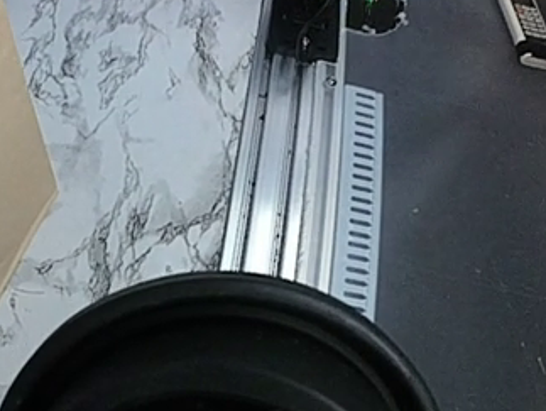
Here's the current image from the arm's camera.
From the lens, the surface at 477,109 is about 0.56 m away.
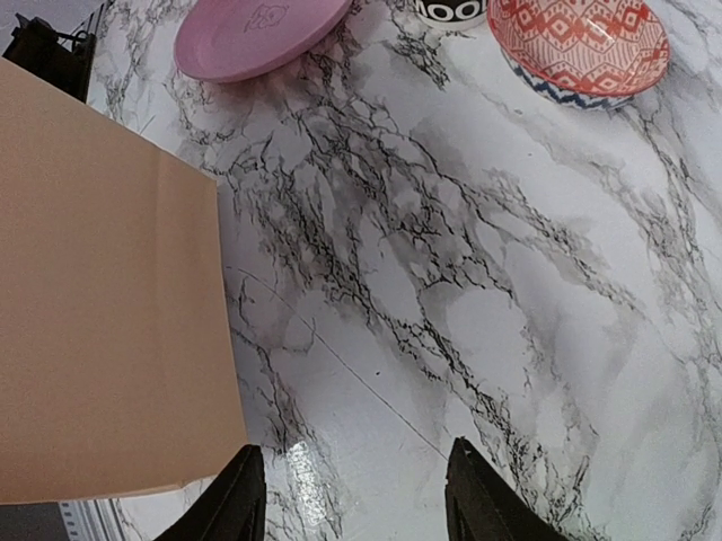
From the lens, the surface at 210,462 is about 0.19 m away.
